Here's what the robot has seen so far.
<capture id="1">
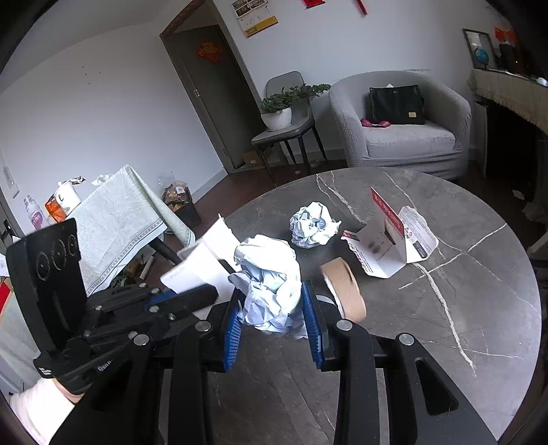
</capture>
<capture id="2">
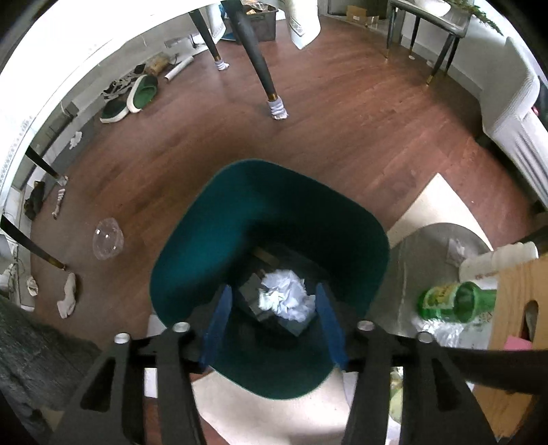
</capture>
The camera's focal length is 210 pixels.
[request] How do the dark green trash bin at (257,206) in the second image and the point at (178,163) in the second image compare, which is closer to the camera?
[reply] the dark green trash bin at (257,206) in the second image
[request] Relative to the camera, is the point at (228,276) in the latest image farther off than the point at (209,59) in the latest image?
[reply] no
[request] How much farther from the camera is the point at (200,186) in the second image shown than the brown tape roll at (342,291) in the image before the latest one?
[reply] 43.4 cm
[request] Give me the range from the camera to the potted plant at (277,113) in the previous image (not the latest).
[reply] 129.7 cm
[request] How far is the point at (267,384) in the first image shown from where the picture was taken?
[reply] 13.4 cm
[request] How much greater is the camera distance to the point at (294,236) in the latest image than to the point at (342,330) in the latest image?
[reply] 34.3 cm
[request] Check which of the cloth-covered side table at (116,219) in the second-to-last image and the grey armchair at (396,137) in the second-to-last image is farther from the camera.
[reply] the grey armchair
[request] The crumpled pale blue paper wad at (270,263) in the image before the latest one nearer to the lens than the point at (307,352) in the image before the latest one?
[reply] yes
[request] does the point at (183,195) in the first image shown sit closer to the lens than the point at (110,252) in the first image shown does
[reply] no
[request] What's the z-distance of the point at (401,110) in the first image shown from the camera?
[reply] 88.0 cm
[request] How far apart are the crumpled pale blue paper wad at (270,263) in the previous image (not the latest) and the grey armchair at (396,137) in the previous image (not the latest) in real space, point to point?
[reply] 97.6 cm
